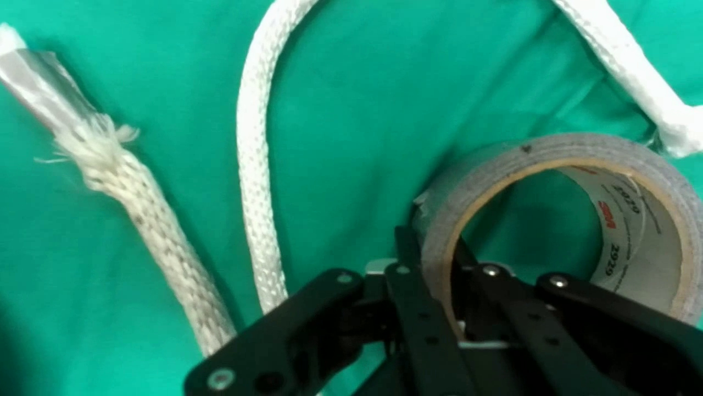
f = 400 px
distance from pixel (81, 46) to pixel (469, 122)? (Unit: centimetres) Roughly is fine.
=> about 18 centimetres
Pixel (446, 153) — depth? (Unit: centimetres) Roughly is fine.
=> about 18 centimetres
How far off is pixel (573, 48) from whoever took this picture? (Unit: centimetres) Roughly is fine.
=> about 17 centimetres
